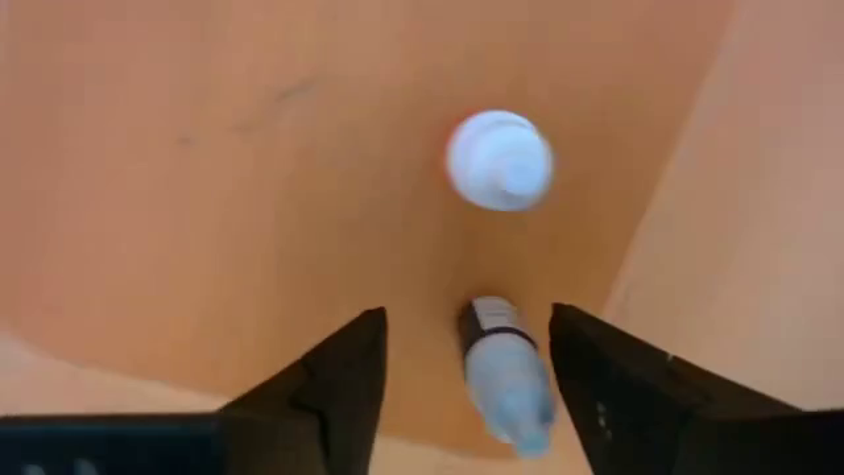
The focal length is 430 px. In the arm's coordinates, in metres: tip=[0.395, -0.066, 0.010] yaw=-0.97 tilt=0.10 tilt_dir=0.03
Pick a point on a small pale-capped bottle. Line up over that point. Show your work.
Small pale-capped bottle: at (501, 376)
Going straight down, the gripper lands at: (464, 316)
Error right in the picture ~ 0.003 m
Error up in the picture ~ 0.001 m
Picture right, in the arm's axes = (cos(yaw), sin(yaw)) = (cos(-0.97), sin(-0.97)) = (0.565, -0.825)
Picture up, in the arm's axes = (-sin(yaw), cos(yaw)) = (0.825, 0.565)
Move = error right * picture right + error up * picture up = 0.003 * (0.565, -0.825) + 0.001 * (0.825, 0.565) = (0.003, -0.002) m
Target = tip + move = (0.395, -0.066) + (0.003, -0.002) = (0.398, -0.068) m
Length of the move = sqrt(0.003**2 + (-0.002)**2) = 0.004 m
Lined up to begin with (within 0.02 m)? 0.004 < 0.02, so yes
